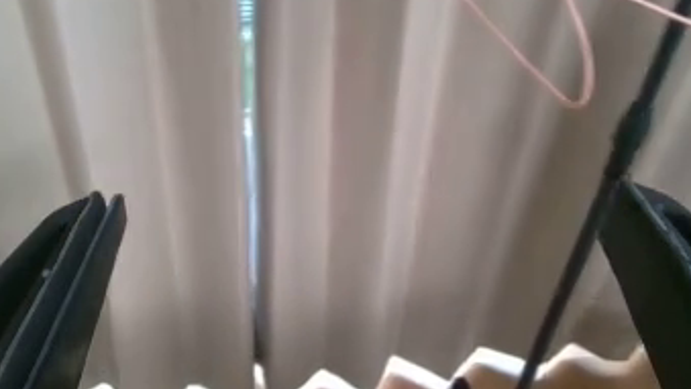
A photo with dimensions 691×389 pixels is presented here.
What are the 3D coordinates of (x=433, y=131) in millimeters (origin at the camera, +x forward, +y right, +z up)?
(1033, 132, 95)

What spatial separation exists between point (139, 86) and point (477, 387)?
0.971 m

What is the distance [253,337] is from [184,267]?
0.607ft

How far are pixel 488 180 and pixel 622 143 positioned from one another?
1.034 feet

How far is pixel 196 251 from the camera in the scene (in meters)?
1.070

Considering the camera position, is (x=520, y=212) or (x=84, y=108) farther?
(x=520, y=212)

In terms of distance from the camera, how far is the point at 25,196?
93.1 cm

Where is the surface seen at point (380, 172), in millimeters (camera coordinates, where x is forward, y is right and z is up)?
(988, 50, 32)

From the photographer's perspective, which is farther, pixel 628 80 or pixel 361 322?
pixel 361 322

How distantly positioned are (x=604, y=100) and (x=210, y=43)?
1.967 ft

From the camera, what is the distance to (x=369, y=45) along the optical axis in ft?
2.859

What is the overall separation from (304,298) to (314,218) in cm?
18.3

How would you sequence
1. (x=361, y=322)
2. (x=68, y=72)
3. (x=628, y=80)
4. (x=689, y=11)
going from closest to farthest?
1. (x=689, y=11)
2. (x=68, y=72)
3. (x=628, y=80)
4. (x=361, y=322)

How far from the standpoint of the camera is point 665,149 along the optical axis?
110.0 centimetres

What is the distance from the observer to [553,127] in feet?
3.365

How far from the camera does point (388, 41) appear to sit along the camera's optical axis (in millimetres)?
853

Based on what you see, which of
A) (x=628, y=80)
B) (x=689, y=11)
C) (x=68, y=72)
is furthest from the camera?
(x=628, y=80)

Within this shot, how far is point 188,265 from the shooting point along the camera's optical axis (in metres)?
1.101

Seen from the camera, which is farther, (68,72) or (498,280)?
(498,280)

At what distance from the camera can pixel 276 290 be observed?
109.3 cm

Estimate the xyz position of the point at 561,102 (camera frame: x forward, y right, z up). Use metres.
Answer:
(0.989, 0.311, 0.131)

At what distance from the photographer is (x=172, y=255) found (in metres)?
1.081

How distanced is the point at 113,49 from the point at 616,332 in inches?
45.50
